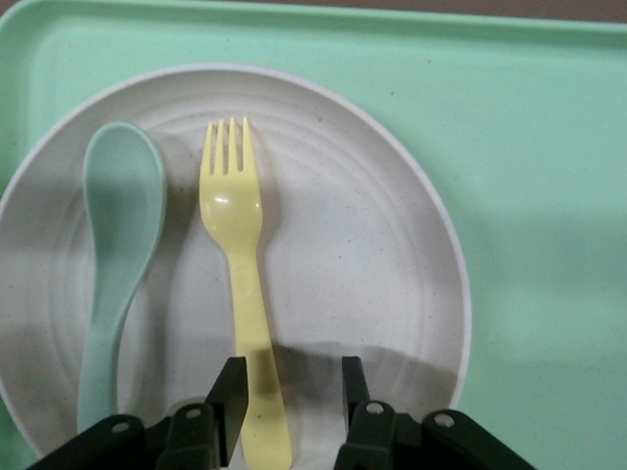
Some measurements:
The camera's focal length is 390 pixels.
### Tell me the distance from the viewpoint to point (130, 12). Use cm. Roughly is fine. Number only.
17

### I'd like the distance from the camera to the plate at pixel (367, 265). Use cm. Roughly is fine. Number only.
17

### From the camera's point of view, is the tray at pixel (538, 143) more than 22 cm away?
No

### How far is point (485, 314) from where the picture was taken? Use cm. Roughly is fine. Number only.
17

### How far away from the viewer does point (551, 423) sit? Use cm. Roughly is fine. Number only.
17

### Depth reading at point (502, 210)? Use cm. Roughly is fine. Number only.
16

